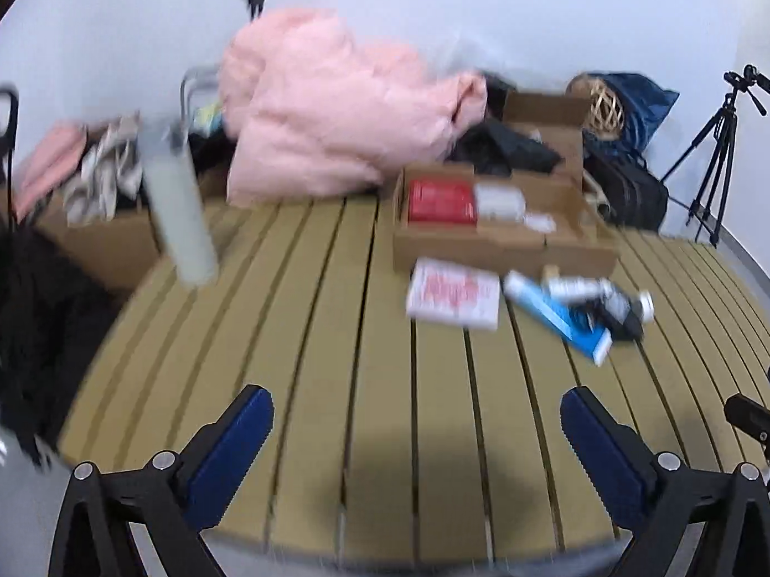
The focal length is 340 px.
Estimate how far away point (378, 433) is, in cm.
27.2
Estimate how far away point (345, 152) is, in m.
0.501
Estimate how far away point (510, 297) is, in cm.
40.8
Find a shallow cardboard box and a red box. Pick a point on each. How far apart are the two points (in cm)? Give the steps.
Shallow cardboard box: pixel (582, 245), depth ≈ 38.8 cm
Red box: pixel (434, 201), depth ≈ 49.8 cm
Difference in the image plane ≈ 19.5 cm
Depth difference = 49.8 - 38.8 = 11.0 cm
Distance = √(difference in the image plane² + depth difference²) = √(19.5² + 11.0²) = 22.4 cm
